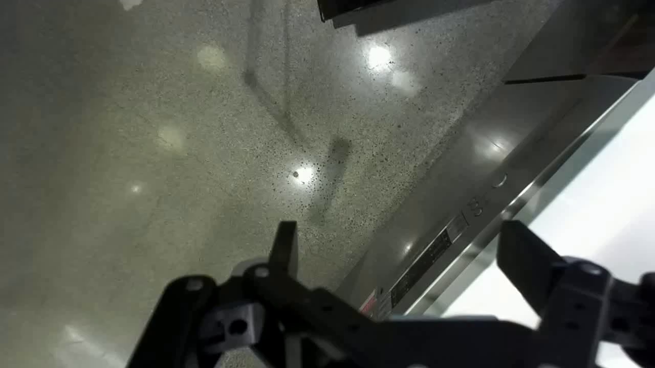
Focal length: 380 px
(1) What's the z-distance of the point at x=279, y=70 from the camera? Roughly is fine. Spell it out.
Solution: one hundred two centimetres
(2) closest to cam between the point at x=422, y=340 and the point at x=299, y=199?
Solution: the point at x=422, y=340
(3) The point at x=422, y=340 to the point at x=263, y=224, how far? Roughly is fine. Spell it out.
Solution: one hundred nine centimetres
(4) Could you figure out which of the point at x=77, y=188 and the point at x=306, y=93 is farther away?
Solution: the point at x=77, y=188
